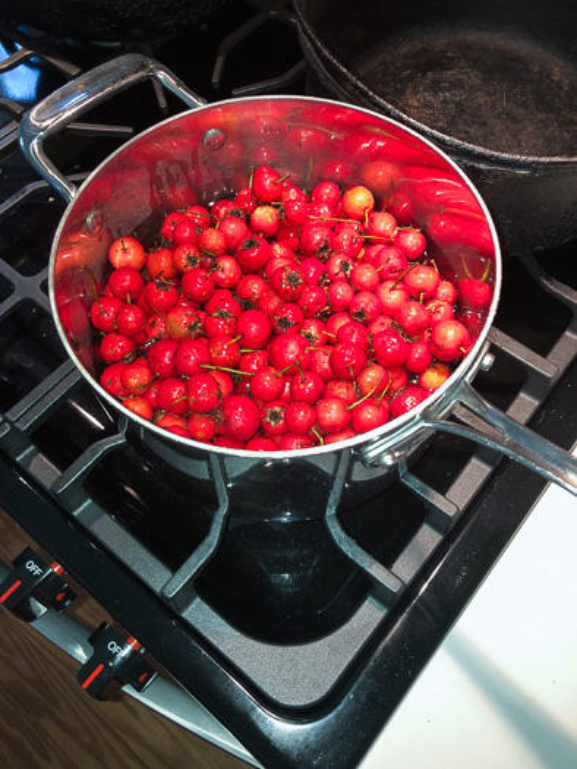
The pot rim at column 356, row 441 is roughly 21.3 cm across.
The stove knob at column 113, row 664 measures 3.8 cm across.
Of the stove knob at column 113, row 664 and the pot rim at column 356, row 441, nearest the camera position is the pot rim.
